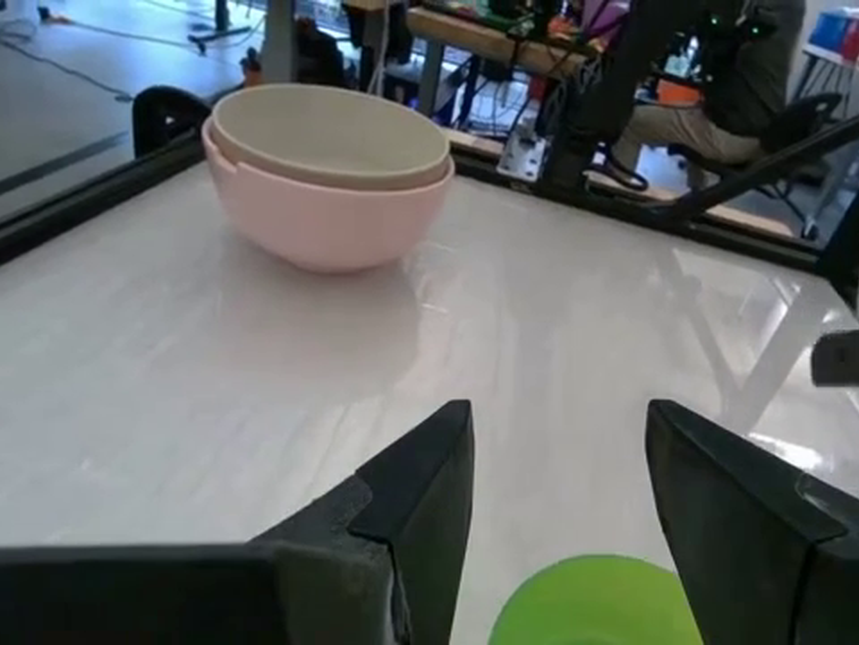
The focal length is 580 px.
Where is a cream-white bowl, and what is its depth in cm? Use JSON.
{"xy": [319, 135], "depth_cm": 49.2}
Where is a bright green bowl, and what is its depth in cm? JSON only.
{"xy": [602, 599], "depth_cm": 24.7}
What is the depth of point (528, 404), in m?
0.396
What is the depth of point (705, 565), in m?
0.080
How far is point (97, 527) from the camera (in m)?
0.243
